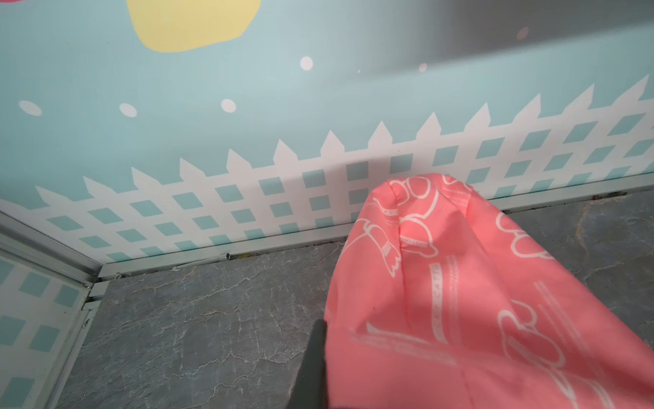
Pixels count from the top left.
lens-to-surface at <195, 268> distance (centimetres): 37.6
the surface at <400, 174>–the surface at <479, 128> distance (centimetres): 10.7
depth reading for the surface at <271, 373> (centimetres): 28.9
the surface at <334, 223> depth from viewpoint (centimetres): 40.0
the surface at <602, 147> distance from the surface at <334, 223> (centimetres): 40.9
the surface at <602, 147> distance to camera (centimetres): 35.9
